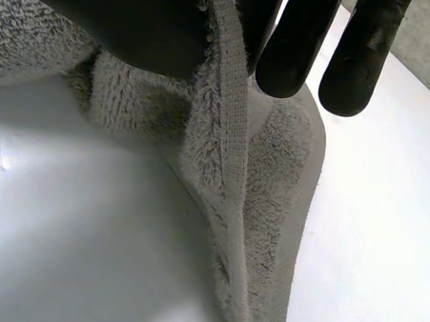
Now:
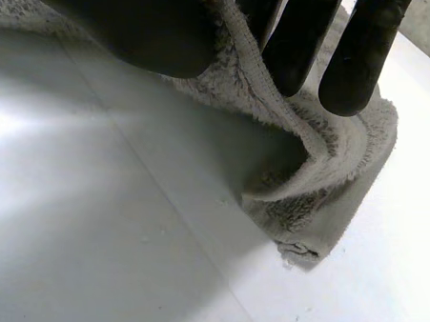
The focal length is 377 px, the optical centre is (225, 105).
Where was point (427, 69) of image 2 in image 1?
[404, 80]
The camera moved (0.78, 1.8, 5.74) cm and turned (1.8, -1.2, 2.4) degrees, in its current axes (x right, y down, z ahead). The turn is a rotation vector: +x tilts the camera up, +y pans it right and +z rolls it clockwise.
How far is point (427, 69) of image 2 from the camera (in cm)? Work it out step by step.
In image 1: (404, 80)
Lens distortion: small
Without the rotation = (404, 80) rotated by (-1.8, 1.2, -2.4) degrees = (412, 84)
Parallax in x = 412 - 427 = -15 px
Pixels from centre = 412 - 225 = 187 px
Depth = (focal length · move right - pixels from centre · move ahead) / parallax = (377 · 0.78 - 187 · 5.74) / (-15) = (294.06 - 1073.38) / (-15) = -779.32 / (-15) = 52.0 cm
